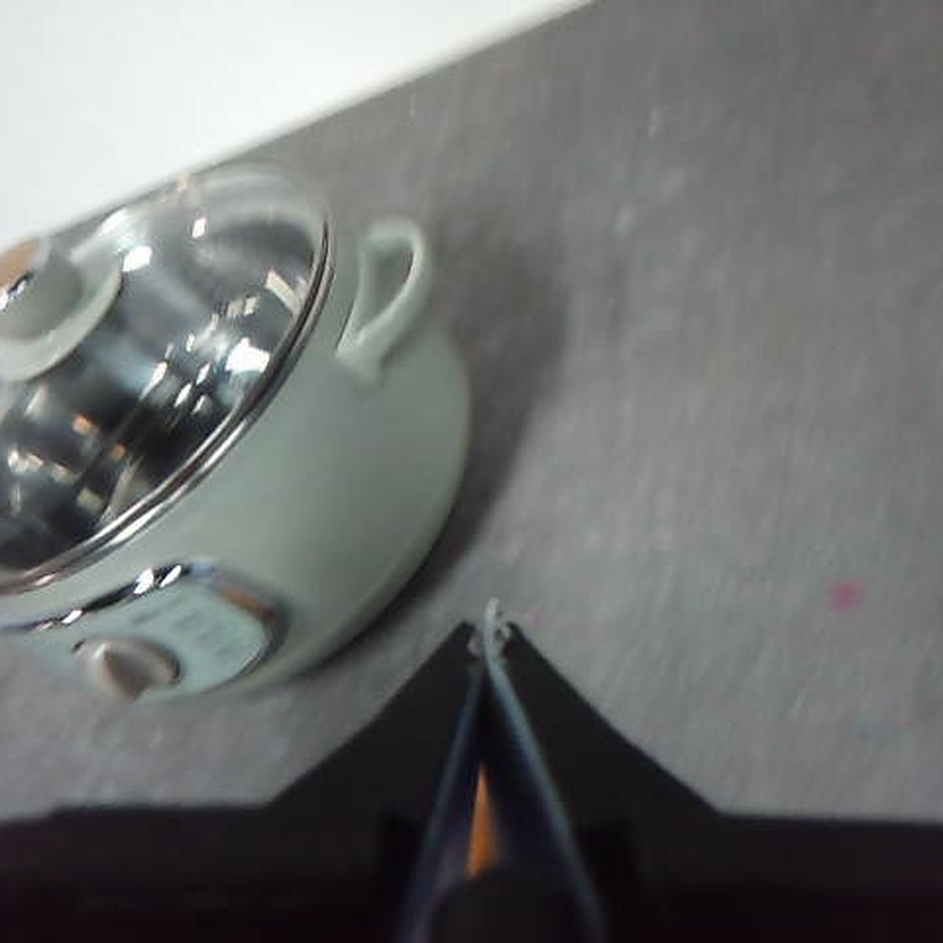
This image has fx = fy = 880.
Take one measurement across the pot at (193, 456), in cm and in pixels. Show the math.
Actual size ≈ 22.9 cm
Edges: (119, 212), (252, 684)
Size in the image = sqrt((252 - 119)^2 + (684 - 212)^2) = 490 px
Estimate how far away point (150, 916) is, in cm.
5.2
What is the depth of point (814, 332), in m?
0.391
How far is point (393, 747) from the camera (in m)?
0.089
